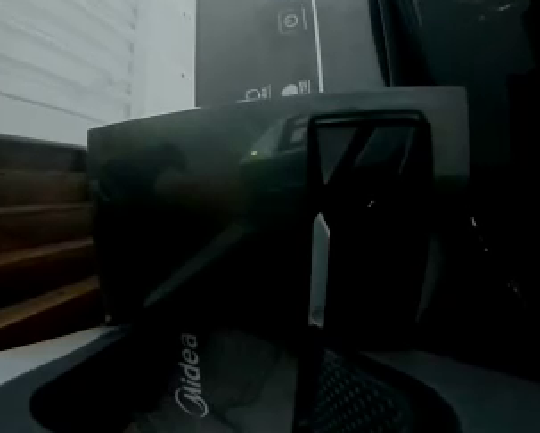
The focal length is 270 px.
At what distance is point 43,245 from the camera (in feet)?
4.064

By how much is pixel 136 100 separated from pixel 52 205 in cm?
155.3

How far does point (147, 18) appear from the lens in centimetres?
238.4

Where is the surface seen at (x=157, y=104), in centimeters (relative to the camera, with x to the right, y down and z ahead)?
(-125.4, -127.7, 271.6)

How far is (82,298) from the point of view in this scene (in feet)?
4.030

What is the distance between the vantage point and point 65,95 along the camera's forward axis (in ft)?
5.242

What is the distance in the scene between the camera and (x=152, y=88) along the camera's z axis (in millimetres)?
2546

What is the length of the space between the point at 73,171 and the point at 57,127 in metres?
0.342

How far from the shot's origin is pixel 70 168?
167.4 cm

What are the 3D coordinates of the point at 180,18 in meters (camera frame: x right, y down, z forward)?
(-1.172, -2.779, 3.060)

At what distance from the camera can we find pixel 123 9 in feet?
6.742

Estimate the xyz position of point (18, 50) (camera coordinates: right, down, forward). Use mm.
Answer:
(-1666, -1114, 1138)

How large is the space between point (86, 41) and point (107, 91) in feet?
1.643

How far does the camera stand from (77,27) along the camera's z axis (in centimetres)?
157.9

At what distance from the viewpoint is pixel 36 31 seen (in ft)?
4.026
